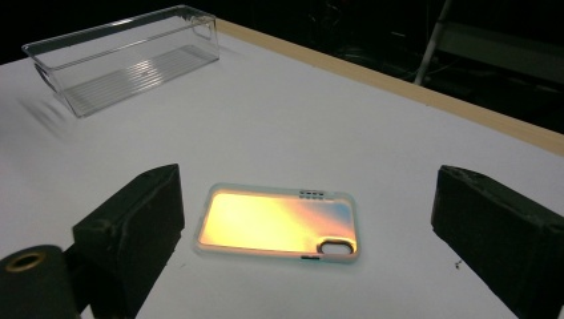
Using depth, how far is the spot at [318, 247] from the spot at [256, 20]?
158.1 cm
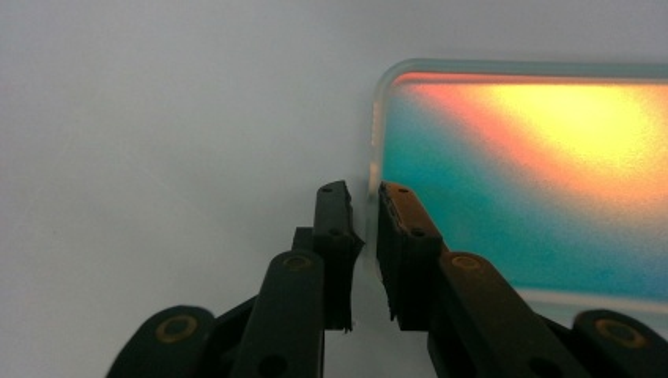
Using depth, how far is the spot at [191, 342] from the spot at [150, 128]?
8.8 cm
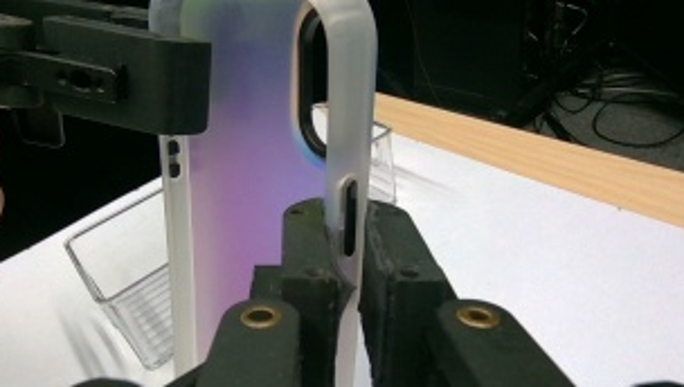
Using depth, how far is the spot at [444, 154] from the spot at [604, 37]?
170.1 cm
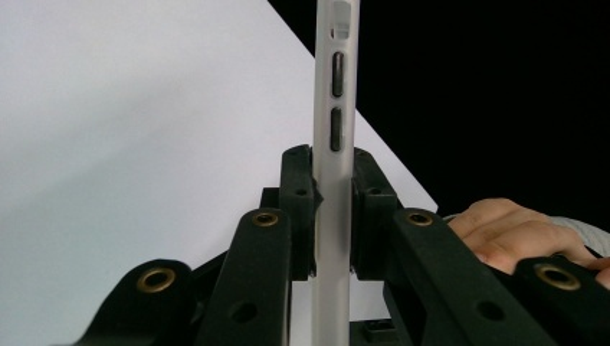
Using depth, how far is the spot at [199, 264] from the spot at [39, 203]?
12.2 cm
